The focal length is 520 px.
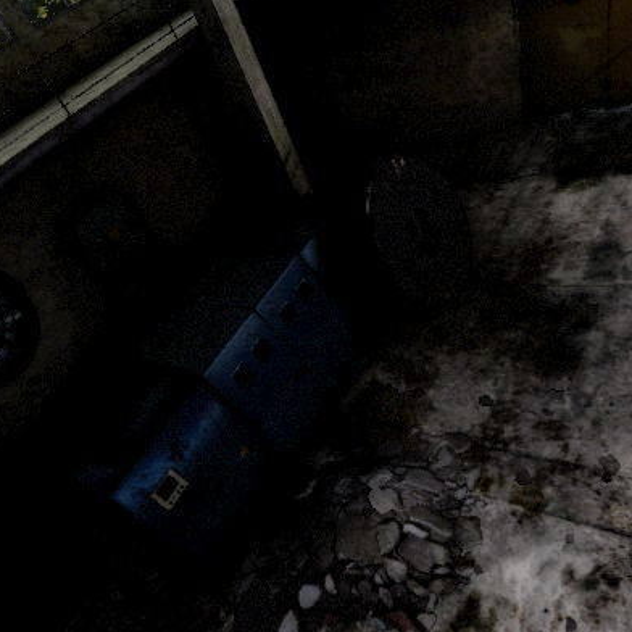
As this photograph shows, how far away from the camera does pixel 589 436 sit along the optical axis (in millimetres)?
5347

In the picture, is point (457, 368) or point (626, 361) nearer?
point (626, 361)

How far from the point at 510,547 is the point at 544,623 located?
2.28 ft

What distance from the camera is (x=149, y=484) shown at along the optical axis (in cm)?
495

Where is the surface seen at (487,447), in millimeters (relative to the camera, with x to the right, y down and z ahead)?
(1894, 1482, 5662)

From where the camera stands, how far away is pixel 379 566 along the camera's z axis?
481 centimetres

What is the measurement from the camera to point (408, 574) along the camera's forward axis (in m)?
4.75

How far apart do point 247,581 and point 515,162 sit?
8.49m

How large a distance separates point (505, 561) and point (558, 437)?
149 cm

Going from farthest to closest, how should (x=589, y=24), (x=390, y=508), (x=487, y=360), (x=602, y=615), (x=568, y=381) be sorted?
(x=589, y=24)
(x=487, y=360)
(x=568, y=381)
(x=390, y=508)
(x=602, y=615)

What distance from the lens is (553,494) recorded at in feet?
16.4

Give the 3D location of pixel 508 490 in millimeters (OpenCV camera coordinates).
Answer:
(1966, 1813, 5198)

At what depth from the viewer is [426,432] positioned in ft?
20.0

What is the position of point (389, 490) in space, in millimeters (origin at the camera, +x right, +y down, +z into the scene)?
(763, 1854, 5281)

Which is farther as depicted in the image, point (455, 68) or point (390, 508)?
point (455, 68)

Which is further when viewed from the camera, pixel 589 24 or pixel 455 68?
pixel 455 68

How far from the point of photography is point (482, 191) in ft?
31.4

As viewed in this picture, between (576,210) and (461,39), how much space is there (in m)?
4.31

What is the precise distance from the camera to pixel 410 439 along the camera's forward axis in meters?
6.11

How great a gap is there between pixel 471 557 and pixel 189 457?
2.98m

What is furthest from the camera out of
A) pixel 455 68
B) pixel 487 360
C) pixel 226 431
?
pixel 455 68

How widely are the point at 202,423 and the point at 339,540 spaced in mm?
1878

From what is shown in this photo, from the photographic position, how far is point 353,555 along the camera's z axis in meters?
4.90
